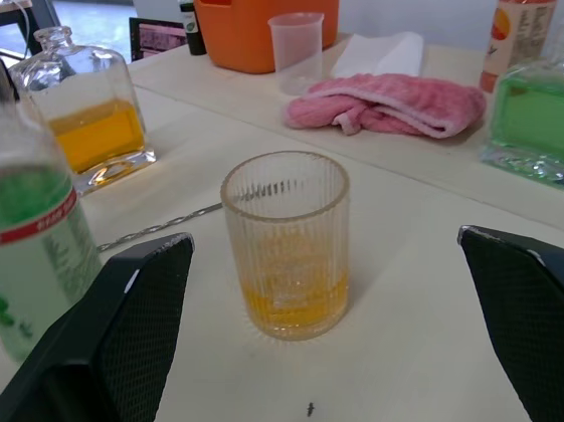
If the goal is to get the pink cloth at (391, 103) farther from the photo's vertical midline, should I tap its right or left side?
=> left
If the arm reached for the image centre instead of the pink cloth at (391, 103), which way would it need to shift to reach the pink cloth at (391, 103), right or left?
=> right
